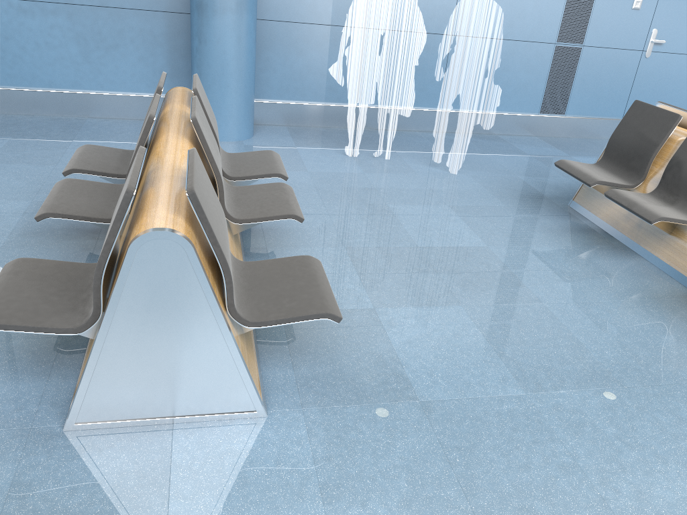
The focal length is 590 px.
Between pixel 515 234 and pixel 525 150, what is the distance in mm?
2482

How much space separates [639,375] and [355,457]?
1496 mm

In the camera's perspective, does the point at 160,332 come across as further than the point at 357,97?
No

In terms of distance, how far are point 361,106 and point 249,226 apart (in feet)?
8.19

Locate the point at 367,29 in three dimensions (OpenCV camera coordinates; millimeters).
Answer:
(208, -1945, 5065)

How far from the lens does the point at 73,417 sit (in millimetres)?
2118

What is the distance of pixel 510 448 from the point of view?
2.27 meters

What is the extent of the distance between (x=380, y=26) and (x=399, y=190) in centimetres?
145

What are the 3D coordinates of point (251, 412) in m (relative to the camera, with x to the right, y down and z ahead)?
(-0.35, 0.59, 2.28)

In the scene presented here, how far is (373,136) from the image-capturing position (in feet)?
20.7

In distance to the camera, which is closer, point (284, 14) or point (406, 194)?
point (406, 194)

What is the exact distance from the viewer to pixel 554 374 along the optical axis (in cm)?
274

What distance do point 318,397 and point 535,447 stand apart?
2.85 ft

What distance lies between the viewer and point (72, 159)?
11.8 feet

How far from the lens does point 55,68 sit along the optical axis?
18.6ft

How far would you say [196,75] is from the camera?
369 centimetres

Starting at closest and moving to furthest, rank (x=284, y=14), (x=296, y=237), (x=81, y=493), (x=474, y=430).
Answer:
(x=81, y=493) < (x=474, y=430) < (x=296, y=237) < (x=284, y=14)

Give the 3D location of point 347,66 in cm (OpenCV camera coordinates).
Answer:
(4, -167, 519)

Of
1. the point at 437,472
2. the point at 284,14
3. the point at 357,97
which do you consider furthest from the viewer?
the point at 284,14

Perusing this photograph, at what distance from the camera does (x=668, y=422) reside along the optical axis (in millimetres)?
2506

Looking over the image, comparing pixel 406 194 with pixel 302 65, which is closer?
pixel 406 194

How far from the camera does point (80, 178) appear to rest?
14.4 ft

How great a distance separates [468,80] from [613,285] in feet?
7.38
